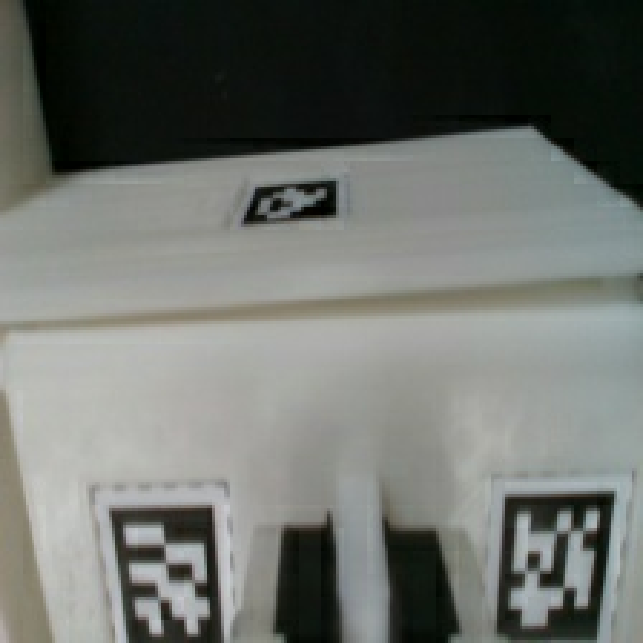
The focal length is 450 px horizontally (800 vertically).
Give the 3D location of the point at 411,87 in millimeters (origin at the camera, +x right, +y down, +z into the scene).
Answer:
(23, -35, 123)

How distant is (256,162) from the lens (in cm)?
12.5

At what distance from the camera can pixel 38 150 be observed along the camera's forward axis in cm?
12.7

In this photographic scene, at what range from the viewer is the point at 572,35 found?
119mm

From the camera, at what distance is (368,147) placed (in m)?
0.126

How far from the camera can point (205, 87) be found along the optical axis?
0.412 feet

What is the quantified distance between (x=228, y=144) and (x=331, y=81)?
31 mm

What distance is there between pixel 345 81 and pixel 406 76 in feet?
0.053

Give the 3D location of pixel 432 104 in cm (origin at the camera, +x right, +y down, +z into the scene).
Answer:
(2.9, -3.3, 12.4)

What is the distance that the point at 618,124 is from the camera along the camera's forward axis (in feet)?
0.405

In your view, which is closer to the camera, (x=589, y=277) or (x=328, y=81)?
(x=589, y=277)

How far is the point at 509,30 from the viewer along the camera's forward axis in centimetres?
12.0

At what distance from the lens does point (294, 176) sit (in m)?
0.093

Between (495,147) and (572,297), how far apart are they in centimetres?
4.5

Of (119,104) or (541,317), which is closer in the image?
(541,317)

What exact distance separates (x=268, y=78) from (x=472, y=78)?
0.055 meters

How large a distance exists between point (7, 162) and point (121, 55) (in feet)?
0.106

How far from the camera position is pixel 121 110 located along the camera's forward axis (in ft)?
0.420

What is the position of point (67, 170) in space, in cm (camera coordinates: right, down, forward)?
(-7.5, -2.4, 13.2)

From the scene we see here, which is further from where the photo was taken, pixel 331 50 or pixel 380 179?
pixel 331 50

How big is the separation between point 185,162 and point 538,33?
98 millimetres
